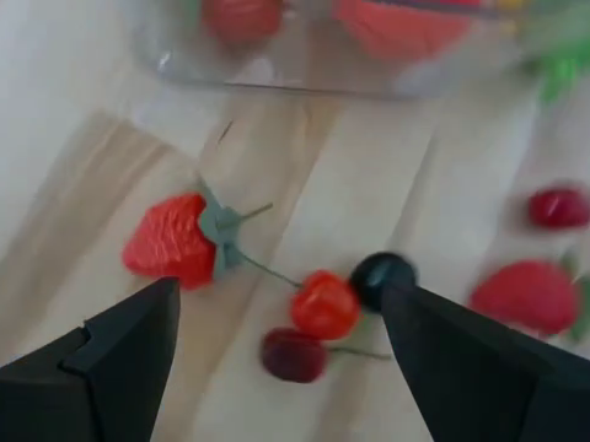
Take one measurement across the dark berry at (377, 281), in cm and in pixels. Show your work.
Real span ≈ 2.2 cm
Endpoints: (358, 295), (406, 261)
Span in pixels = sqrt((406 - 358)^2 + (295 - 261)^2) = 59 px
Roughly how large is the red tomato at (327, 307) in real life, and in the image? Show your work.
Real span ≈ 2.4 cm
Endpoints: (297, 292), (355, 321)
Span in pixels = sqrt((355 - 297)^2 + (321 - 292)^2) = 65 px
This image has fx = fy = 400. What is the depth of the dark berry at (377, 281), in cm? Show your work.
Depth = focal length * real span / span in pixels = 400 * 2.2 / 59 = 14.9 cm
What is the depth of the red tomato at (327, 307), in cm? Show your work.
Depth = focal length * real span / span in pixels = 400 * 2.4 / 65 = 14.8 cm
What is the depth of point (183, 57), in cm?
15.5
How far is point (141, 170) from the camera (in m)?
0.149
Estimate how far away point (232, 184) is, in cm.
15.6
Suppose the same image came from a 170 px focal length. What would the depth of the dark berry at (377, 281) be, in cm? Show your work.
Depth = focal length * real span / span in pixels = 170 * 2.2 / 59 = 6.3 cm
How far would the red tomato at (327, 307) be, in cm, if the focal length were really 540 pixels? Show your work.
Depth = focal length * real span / span in pixels = 540 * 2.4 / 65 = 19.9 cm
